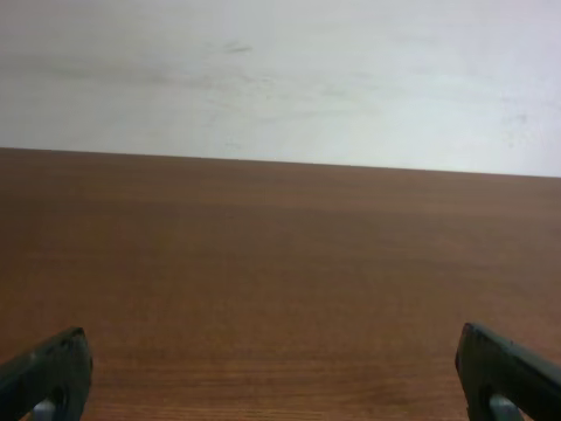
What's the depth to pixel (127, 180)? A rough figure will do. around 530 mm
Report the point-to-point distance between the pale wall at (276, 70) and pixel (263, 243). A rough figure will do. around 278 mm
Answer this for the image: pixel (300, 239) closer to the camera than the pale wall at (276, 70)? yes
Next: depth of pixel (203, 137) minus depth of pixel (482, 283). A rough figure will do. around 213 mm
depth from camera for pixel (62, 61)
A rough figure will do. around 543 mm
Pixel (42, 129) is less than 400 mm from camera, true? no
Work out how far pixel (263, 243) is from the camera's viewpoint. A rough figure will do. around 425 mm
